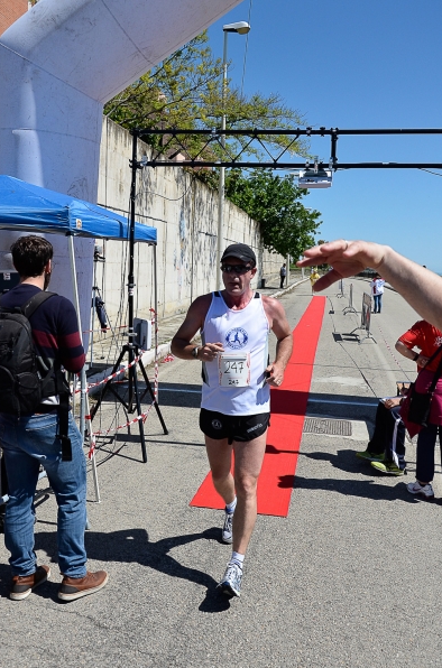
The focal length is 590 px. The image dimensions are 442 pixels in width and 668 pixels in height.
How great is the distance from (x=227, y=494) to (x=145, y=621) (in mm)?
948

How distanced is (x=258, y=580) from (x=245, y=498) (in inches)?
25.1

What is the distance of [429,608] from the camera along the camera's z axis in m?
3.45

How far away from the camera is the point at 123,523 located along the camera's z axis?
441cm

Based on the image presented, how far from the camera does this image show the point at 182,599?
11.3 ft

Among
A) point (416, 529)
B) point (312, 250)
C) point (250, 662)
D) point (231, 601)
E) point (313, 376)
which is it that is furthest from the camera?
point (313, 376)

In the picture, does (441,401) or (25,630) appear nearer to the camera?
(25,630)

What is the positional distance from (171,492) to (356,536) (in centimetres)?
159

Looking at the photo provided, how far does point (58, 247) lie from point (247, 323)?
13.9ft

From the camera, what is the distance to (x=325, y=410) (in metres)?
8.12

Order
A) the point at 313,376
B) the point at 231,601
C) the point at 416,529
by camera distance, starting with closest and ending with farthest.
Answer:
the point at 231,601 → the point at 416,529 → the point at 313,376

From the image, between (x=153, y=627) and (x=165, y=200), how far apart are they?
48.3 feet

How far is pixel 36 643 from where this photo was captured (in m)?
2.98

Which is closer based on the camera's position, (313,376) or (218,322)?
(218,322)

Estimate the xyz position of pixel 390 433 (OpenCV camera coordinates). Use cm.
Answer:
(162, 95, 572)

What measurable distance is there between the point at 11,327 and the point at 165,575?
1.83 metres

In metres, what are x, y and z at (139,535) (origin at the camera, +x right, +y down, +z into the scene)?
(-0.58, 1.44, 4.25)

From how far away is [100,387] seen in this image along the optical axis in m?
8.38

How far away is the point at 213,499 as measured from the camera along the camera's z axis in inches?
195

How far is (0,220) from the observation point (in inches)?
187

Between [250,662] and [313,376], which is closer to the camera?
[250,662]

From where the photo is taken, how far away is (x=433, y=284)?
1645 millimetres

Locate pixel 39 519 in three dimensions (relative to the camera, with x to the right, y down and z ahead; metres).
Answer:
(-1.37, 1.40, 4.45)
